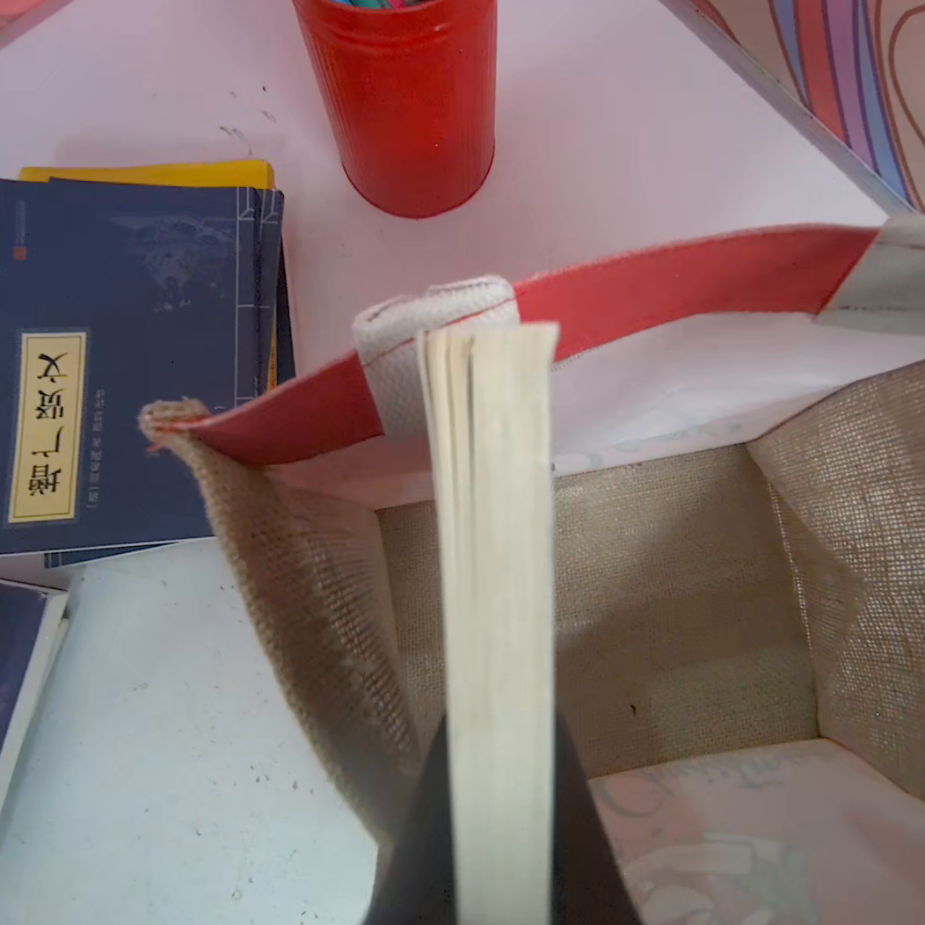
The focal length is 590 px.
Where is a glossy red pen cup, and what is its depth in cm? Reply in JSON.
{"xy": [402, 77], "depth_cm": 29.0}
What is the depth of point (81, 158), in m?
0.398
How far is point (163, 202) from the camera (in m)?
0.331
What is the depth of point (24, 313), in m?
0.309
